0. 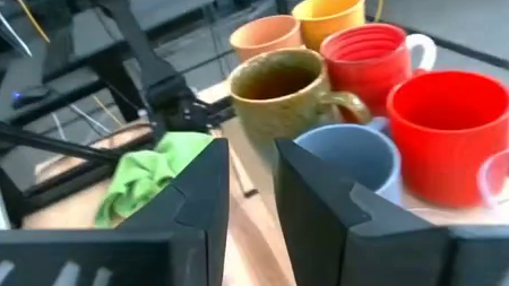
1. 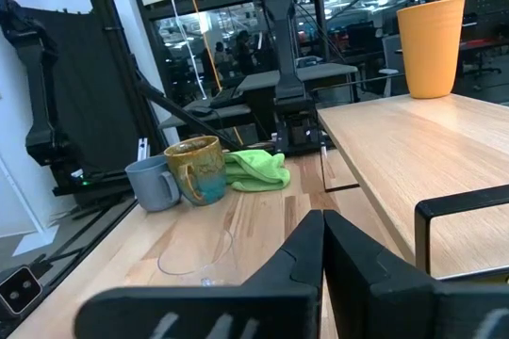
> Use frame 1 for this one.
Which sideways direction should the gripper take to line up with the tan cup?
right
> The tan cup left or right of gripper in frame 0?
right
